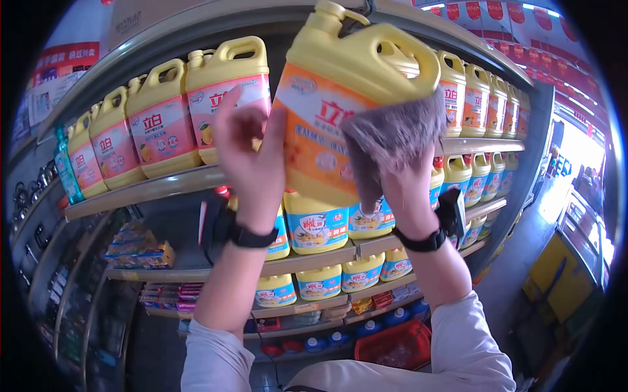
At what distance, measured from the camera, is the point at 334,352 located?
1.061m

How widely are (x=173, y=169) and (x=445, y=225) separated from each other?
18.27 inches

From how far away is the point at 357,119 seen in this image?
0.480 feet

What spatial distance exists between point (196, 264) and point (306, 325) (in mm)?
602

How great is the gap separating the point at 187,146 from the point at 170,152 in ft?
0.118

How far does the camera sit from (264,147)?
0.191 m

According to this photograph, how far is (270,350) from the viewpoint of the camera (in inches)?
35.87

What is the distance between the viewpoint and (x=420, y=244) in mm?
218

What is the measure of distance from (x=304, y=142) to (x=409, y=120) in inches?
4.16

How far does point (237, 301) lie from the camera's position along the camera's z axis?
0.241 meters

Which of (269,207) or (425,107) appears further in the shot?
(269,207)

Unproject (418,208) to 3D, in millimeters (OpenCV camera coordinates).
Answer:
(113, 14, 193)

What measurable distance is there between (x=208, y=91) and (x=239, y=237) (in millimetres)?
234

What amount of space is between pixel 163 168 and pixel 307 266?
449mm

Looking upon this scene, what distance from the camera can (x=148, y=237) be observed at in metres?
0.493

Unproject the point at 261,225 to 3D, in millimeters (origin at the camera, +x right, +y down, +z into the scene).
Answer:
(-58, 35, 227)

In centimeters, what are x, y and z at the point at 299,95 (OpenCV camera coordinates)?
(-1.2, -9.4, 17.1)

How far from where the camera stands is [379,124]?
0.144 meters

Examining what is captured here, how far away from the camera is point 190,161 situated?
325mm
